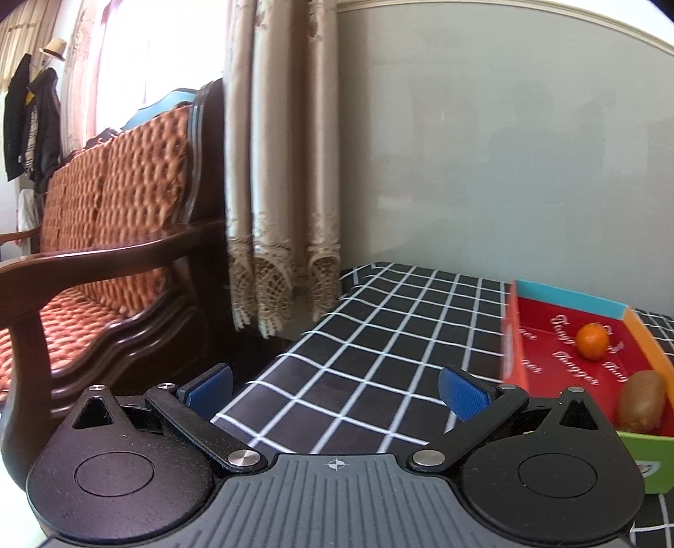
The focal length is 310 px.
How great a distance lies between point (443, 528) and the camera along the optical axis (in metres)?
0.040

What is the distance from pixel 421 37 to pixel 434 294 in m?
0.478

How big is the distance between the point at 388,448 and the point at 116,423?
0.172m

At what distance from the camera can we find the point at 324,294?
23.69 inches

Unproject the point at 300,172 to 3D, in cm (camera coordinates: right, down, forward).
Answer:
(-6.6, -21.3, 53.7)

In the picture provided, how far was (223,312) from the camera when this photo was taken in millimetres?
645

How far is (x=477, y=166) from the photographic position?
18.87 inches

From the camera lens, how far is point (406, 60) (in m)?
0.460

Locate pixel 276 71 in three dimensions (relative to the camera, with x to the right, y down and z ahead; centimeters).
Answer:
(-10.1, -36.7, 42.5)

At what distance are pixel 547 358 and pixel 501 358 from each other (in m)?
0.055

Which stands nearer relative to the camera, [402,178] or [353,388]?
[353,388]

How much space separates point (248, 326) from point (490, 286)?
450 millimetres

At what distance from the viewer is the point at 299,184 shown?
544 millimetres

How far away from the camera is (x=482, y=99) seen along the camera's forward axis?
1.415ft

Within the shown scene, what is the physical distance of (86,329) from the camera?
0.576 m

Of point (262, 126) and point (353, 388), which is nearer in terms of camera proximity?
point (353, 388)

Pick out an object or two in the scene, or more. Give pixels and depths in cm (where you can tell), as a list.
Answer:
- beige lace-hemmed curtain [282, 168]
- black tablecloth [379, 337]: 32.5 cm
- dark wooden bench [105, 252]: 36.8 cm
